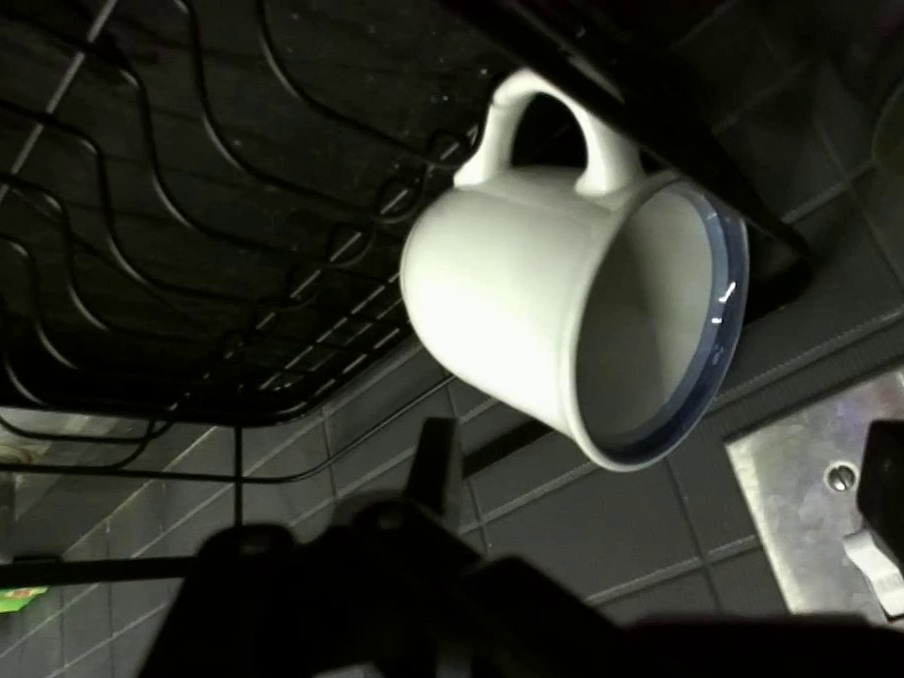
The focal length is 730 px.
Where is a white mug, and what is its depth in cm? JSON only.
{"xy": [577, 268], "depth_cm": 19.3}
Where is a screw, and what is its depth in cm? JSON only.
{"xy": [839, 477], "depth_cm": 22.8}
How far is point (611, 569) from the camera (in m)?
0.282
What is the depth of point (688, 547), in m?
0.262
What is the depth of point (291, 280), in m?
0.291
